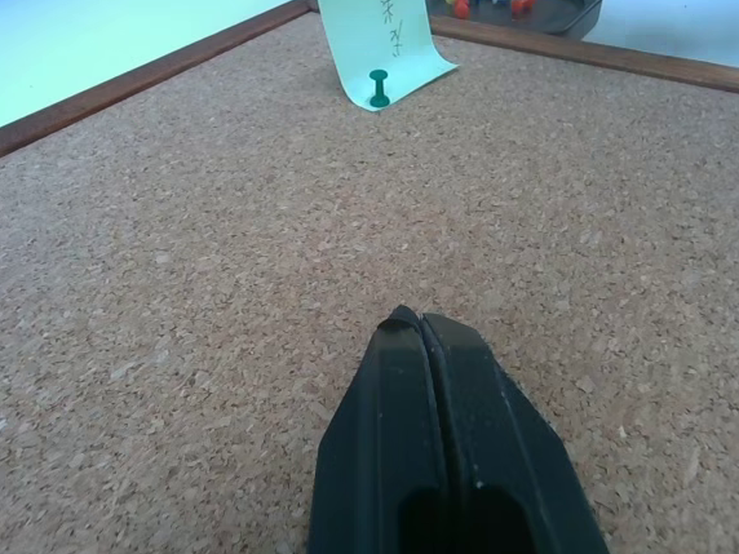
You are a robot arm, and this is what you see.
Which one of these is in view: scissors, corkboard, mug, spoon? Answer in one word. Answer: Corkboard
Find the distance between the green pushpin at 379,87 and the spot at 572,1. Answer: Roughly 14.8 cm.
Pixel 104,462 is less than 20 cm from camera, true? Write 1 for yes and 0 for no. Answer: 1
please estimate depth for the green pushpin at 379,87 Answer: Roughly 19.1 cm.
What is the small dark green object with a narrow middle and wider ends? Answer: It is a pushpin.
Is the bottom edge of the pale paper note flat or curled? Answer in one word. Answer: Curled
